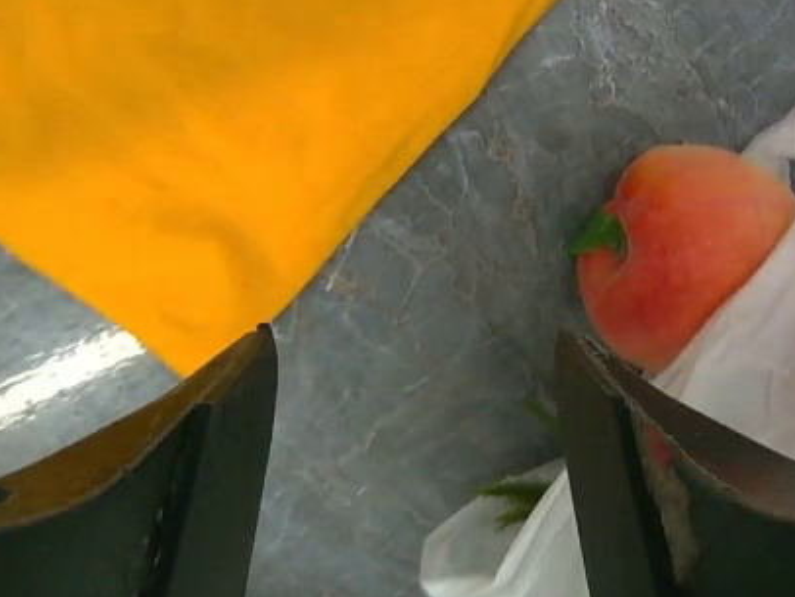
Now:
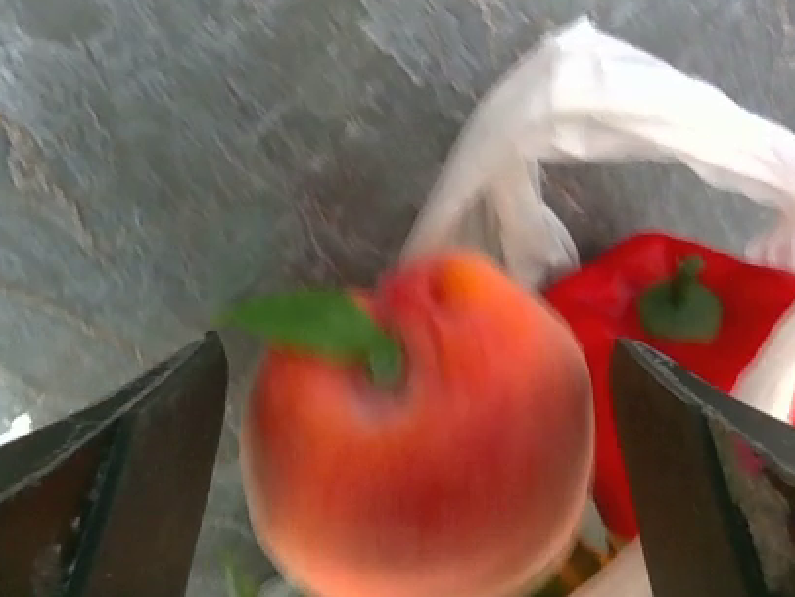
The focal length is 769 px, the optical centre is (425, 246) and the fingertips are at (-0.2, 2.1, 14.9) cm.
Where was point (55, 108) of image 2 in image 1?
[540, 181]
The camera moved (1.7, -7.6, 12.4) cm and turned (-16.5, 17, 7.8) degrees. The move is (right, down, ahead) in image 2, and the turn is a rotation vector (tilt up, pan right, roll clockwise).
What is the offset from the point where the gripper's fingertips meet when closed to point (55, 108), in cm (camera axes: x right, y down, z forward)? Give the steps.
Match in image 1: (540, 181)
Lens distortion: small
Without the rotation = (540, 181) rotated by (16.5, -17, -7.8) degrees = (282, -56)
Parallax in x = 282 − 55 = 227 px
Pixels from centre = 282 − 425 = -143 px
Depth = (focal length × move right − pixels from centre × move ahead) / parallax = (769 × 1.7 − (-143) × 12.4) / 227 = (1307.3 − (-1773.2)) / 227 = 3080.5 / 227 = 13.6 cm
Right of the camera = (x − centre x) × depth / focal length = (55 − 425) × 13.6 / 769 = -6.5 cm
Down from the camera = (y − centre y) × depth / focal length = (108 − 246) × 13.6 / 769 = -2.4 cm
From the fingertips = (right, down, depth) − fingertips = (-6.5, -2.4, 13.6) − (-0.2, 2.1, 14.9) = (-6.3, -4.5, -1.3) cm
Between the fingers? no
